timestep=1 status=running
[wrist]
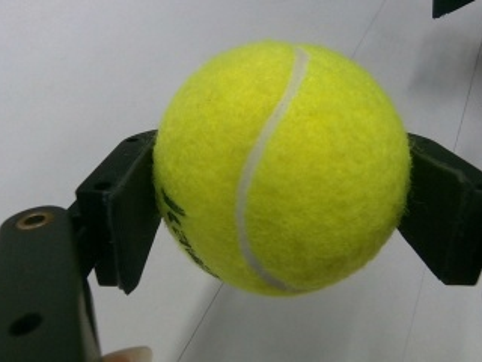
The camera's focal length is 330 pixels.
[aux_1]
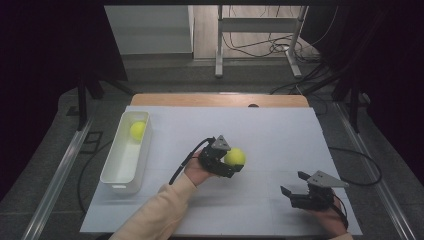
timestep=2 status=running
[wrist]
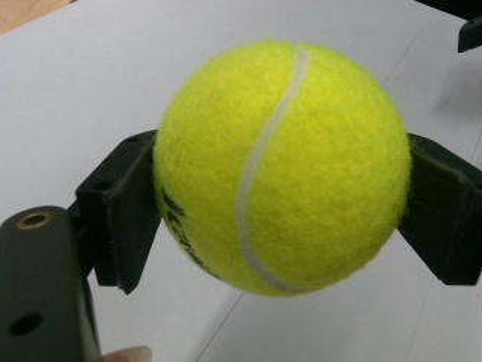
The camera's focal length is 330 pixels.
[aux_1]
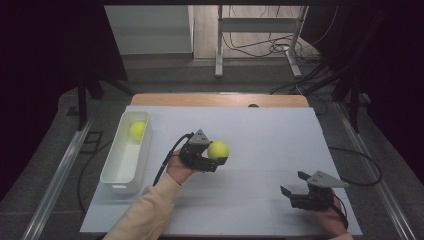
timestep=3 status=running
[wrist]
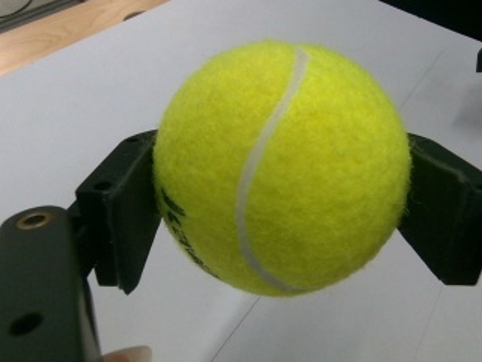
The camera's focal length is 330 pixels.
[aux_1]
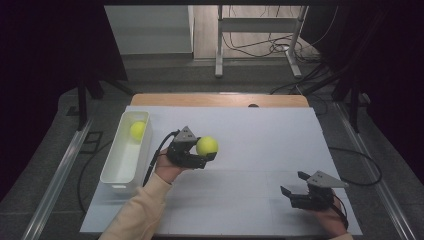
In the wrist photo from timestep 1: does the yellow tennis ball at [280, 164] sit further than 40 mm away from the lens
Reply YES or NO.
YES
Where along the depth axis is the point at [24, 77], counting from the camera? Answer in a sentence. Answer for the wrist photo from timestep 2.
It's roughly 266 mm from the lens.
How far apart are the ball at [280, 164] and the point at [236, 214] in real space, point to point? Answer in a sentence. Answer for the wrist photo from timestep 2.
They're about 12 mm apart.
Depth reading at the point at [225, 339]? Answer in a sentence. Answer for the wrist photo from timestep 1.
The point at [225, 339] sits about 149 mm away.
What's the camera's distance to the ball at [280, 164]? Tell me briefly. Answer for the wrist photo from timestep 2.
About 56 mm.
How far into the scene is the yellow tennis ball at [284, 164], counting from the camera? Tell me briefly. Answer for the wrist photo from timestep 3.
Maybe 56 mm.
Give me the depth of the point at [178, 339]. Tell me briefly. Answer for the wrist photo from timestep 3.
Somewhere near 182 mm.
